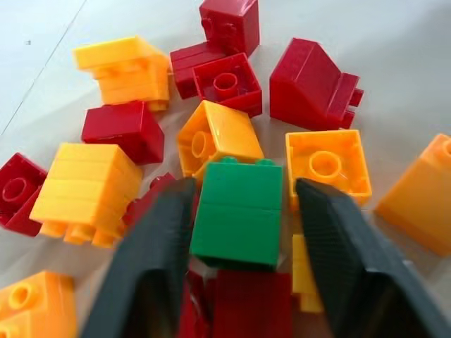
How far should the jaws open to grab the block?
Answer:
~2.9 cm
How far does the block lie from the point of view of this shot?
Answer:
~9.7 cm
